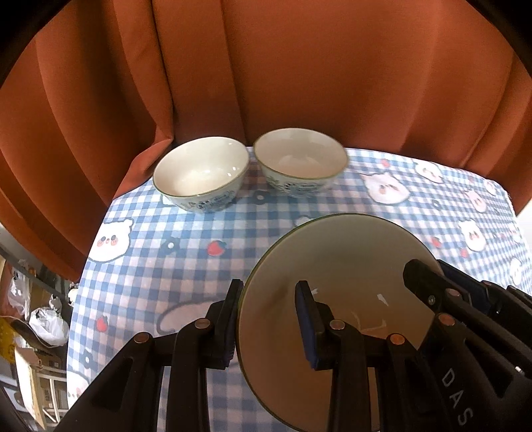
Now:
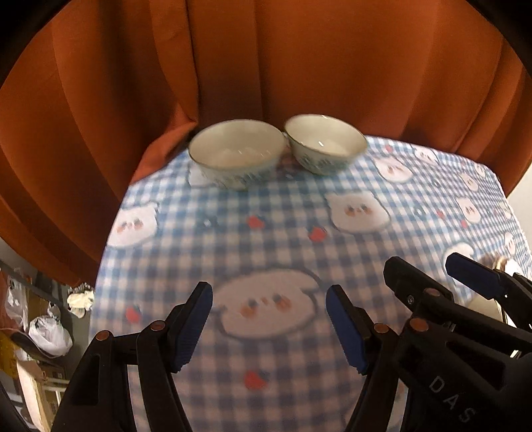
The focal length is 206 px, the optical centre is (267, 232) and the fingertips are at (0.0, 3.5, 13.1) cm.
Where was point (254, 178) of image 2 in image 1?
[212, 204]
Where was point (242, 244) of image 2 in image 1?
[198, 270]
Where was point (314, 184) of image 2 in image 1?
[286, 207]
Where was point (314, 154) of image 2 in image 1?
[279, 176]
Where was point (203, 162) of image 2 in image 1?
[161, 188]
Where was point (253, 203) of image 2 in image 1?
[217, 227]
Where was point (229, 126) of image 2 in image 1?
[195, 147]
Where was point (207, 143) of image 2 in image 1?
[171, 165]
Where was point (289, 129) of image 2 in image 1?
[258, 148]
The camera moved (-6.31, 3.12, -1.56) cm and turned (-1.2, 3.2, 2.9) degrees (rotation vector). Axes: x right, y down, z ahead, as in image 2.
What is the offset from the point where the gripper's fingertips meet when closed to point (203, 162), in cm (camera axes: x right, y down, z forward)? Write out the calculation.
In image 1: (161, 188)
Lens distortion: too large to triangulate
Estimated depth ≈ 25.5 cm
Right of the camera ≈ -8.7 cm
Down from the camera ≈ -9.3 cm
From the fingertips = (right, down, depth) - fingertips = (-8.7, -9.3, 25.5) - (0.0, 3.5, 13.1) = (-8.7, -12.8, 12.4) cm
Between the fingers? no
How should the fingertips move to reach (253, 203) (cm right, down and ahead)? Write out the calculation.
In image 1: (217, 227)
Lens distortion: small
With the camera's turn undone = (217, 227) rotated by (1.2, -3.2, -2.9) degrees = (204, 225)
Disparity in x = 204 - 253 = -49 px
Pixels from centre = 204 - 267 = -63 px
Depth = (focal length · move right - pixels from centre · move ahead) / disparity = (206 · (-6.31) - (-63) · (-1.56)) / (-49) = (-1299.86 - 98.28) / (-49) = -1398.14 / (-49) = 28.5 cm
Right of the camera = (x - centre x) · depth / focal length = (253 - 267) · 28.5 / 206 = -1.9 cm
Down from the camera = (y - centre y) · depth / focal length = (203 - 232) · 28.5 / 206 = -4.0 cm
From the fingertips = (right, down, depth) - fingertips = (-1.9, -4.0, 28.5) - (0.0, 3.5, 13.1) = (-1.9, -7.5, 15.4) cm
Between the fingers? no
